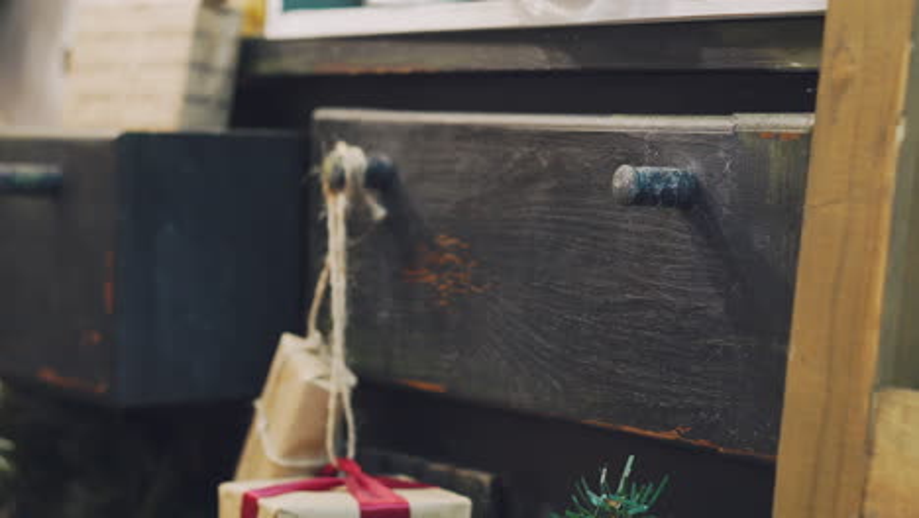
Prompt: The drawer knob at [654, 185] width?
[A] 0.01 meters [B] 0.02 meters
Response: B

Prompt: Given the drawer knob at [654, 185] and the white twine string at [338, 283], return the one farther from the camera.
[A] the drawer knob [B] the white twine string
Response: B

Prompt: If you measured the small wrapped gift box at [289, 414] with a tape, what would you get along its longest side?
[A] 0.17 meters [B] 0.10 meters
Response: B

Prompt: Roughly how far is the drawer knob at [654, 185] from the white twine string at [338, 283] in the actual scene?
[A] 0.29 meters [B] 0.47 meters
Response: A

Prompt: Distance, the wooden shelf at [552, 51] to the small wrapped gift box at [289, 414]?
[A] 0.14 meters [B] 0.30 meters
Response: B

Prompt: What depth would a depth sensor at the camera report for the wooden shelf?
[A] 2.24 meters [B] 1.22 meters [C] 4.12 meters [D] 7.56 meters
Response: B

